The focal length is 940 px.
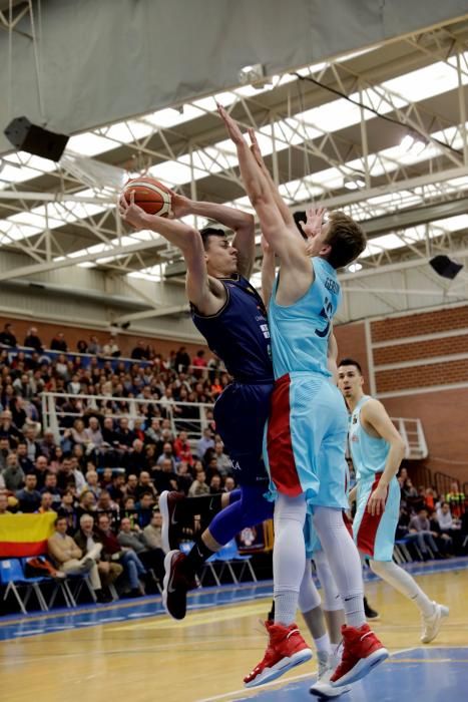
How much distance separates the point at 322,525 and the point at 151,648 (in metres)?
3.19

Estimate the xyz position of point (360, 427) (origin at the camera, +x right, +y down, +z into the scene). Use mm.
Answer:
(915, 555, 6832)

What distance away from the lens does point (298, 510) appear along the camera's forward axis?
409 cm

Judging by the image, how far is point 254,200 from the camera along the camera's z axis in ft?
14.5

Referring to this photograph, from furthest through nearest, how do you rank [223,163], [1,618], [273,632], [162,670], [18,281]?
[18,281]
[223,163]
[1,618]
[162,670]
[273,632]

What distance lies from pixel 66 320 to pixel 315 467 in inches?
977

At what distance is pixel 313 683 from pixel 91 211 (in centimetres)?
2122

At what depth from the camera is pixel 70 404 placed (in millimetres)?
19969

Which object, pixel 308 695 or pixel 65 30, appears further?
pixel 65 30

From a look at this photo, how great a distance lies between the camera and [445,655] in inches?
205

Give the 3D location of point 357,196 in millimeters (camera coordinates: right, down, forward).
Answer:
(2497, -3137, 19109)

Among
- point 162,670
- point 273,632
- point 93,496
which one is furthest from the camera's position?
point 93,496

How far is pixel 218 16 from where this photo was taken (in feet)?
28.2

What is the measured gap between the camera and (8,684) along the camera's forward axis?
5.45m

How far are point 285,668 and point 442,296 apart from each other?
27.3 metres

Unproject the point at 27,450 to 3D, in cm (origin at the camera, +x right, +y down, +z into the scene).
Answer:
(-341, 165, 1559)

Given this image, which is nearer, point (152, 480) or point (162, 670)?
point (162, 670)

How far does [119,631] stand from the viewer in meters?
8.55

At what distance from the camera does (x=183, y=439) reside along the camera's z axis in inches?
778

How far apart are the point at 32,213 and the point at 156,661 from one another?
62.6ft

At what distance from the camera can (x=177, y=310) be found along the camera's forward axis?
2845 cm

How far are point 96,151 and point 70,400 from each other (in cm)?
572

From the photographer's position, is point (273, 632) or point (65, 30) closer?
point (273, 632)
